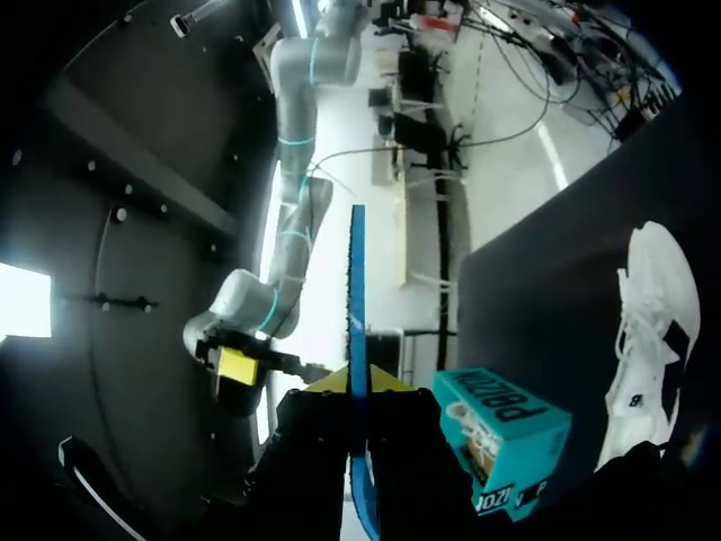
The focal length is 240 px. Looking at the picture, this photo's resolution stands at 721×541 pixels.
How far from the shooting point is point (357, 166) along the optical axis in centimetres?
342.0

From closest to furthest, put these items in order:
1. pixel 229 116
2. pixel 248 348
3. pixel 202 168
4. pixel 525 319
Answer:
pixel 248 348
pixel 525 319
pixel 202 168
pixel 229 116

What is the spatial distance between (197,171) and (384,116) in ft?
7.686

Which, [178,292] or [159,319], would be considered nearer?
[159,319]

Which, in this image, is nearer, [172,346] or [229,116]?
[172,346]

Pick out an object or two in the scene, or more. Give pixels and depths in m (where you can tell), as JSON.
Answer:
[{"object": "loose shoe", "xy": [649, 327]}, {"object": "insole", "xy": [356, 304]}, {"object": "shoebox", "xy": [500, 434], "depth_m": 0.240}]

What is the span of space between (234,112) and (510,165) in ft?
12.554

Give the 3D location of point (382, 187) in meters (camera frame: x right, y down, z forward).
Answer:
(0.321, -1.321, 3.363)

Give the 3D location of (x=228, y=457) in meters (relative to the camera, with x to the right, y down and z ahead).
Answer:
(-2.096, 2.850, 2.501)

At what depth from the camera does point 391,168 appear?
340.1 cm

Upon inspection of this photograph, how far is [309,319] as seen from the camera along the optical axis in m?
3.099

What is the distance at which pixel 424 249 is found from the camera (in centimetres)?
332.8

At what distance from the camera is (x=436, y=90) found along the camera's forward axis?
3066mm

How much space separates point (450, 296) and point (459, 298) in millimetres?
2380

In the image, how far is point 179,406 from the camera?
1910 mm

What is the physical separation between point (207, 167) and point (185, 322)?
6.673ft

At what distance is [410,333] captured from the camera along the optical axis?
3024 millimetres

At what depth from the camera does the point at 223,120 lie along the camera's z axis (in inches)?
98.32
